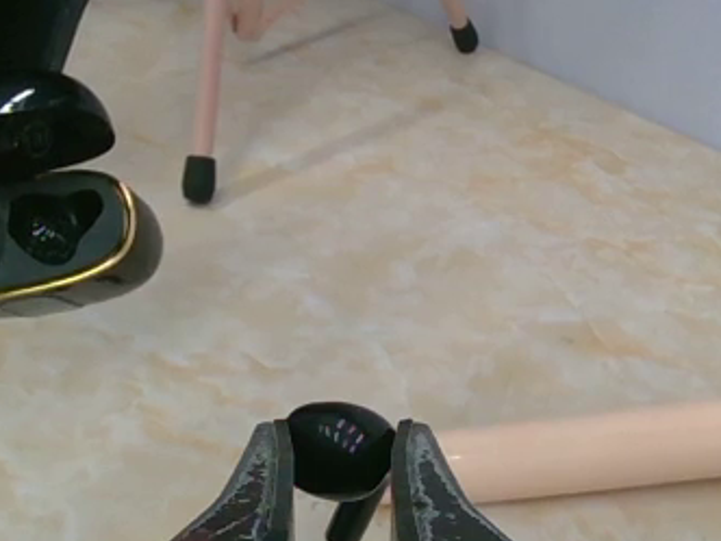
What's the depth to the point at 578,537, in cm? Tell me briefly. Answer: Looking through the camera, the point at 578,537 is about 38.7 centimeters away.
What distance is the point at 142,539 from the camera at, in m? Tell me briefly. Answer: The camera is separated from the point at 142,539 by 0.369 meters.
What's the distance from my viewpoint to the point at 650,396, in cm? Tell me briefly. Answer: The point at 650,396 is at a depth of 46.1 centimeters.
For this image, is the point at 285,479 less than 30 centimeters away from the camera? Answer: yes
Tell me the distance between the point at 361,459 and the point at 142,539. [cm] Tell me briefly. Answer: Measured point to point, the point at 361,459 and the point at 142,539 are 26.2 centimeters apart.
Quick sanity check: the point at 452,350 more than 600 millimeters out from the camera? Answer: no
